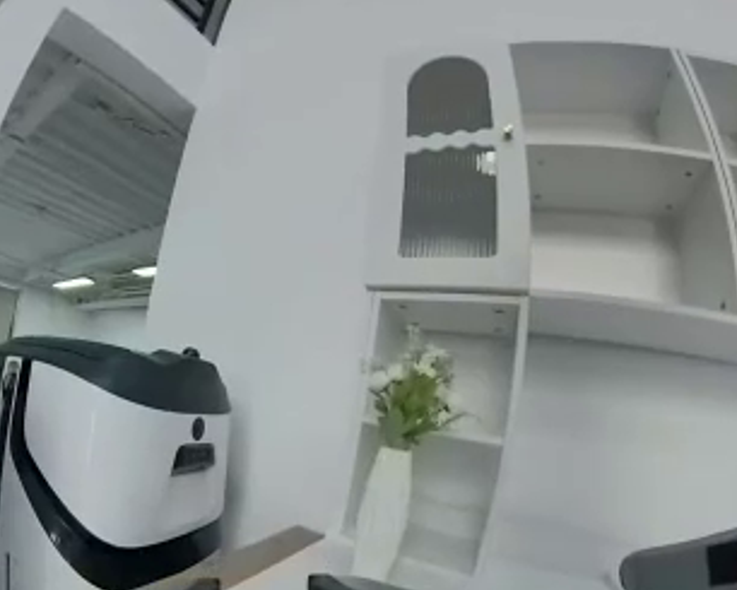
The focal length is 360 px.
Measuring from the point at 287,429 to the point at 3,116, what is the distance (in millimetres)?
1369

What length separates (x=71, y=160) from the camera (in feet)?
7.357

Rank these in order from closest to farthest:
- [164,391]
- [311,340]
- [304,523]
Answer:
[164,391]
[304,523]
[311,340]

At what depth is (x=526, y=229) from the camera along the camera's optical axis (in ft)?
2.239

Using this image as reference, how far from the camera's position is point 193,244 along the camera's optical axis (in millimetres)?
1347

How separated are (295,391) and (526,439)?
0.601 metres

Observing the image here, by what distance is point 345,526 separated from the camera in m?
0.599

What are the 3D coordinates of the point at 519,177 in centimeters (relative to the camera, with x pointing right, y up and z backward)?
(28.5, 22.7, -72.2)

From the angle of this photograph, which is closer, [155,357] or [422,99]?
[155,357]

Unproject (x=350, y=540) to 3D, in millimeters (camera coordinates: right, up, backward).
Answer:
(-12, -448, -579)

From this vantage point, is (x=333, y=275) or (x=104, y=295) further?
(x=104, y=295)

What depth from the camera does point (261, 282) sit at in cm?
115.3

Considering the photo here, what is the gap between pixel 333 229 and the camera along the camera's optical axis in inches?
44.19

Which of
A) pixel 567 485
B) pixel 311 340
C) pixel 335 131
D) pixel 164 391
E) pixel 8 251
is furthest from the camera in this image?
pixel 8 251

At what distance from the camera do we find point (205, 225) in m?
1.360

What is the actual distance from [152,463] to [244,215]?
3.133 ft

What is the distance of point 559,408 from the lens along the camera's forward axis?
0.786 metres

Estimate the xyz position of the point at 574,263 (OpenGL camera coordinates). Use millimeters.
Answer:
(486, 91, -885)

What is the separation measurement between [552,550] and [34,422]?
1128mm

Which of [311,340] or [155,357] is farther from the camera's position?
[311,340]

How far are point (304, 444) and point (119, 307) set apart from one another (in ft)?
16.243

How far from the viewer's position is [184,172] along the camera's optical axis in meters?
1.544

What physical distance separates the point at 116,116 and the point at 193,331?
1.730 m
